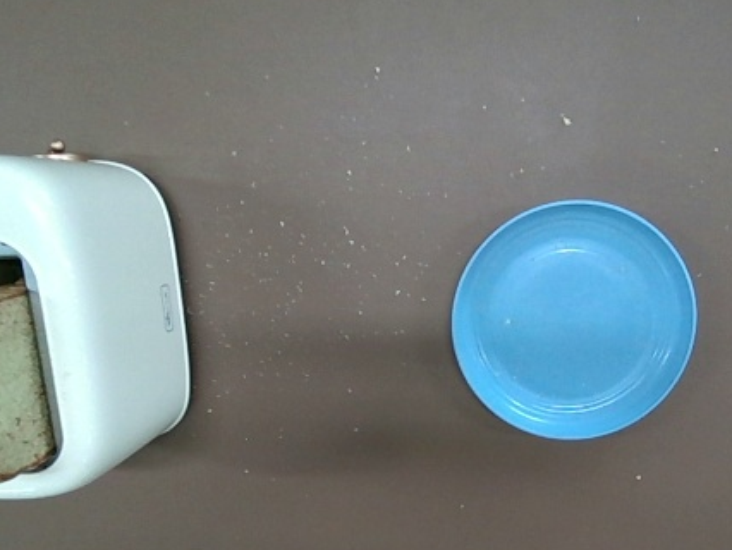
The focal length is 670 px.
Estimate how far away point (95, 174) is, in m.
0.46
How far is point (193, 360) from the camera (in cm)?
58.0
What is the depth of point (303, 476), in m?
0.60
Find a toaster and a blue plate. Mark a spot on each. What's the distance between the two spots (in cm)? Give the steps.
Toaster: pixel (57, 220), depth ≈ 40.3 cm
Blue plate: pixel (573, 301), depth ≈ 55.4 cm
Difference across the image ≈ 34.5 cm
Depth difference = 55.4 - 40.3 = 15.1 cm
Distance = √(difference across the image² + depth difference²) = √(34.5² + 15.1²) = 37.7 cm
